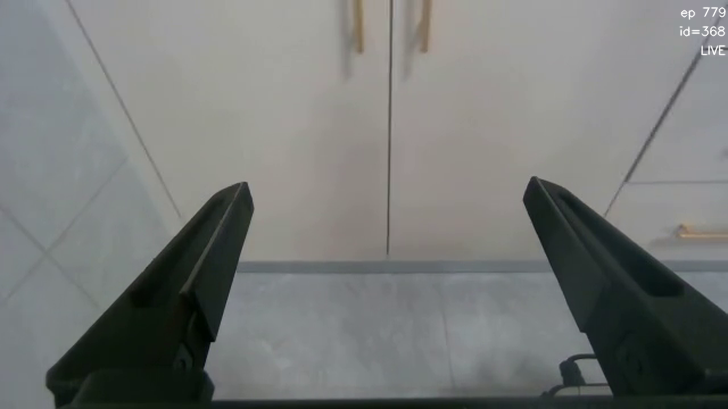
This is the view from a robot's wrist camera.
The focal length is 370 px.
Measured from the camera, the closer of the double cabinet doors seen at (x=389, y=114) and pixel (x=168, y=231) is the double cabinet doors seen at (x=389, y=114).
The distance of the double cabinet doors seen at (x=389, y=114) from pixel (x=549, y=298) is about 575 mm.
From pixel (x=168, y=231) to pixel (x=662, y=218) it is 949 mm.
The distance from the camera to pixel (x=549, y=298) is 804 mm.
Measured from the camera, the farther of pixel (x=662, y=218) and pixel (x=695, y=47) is pixel (x=662, y=218).
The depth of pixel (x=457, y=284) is 837 mm.
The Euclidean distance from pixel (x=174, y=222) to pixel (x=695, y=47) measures 857 mm.
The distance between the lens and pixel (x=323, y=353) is 738 mm.
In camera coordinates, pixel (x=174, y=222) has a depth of 701 mm.
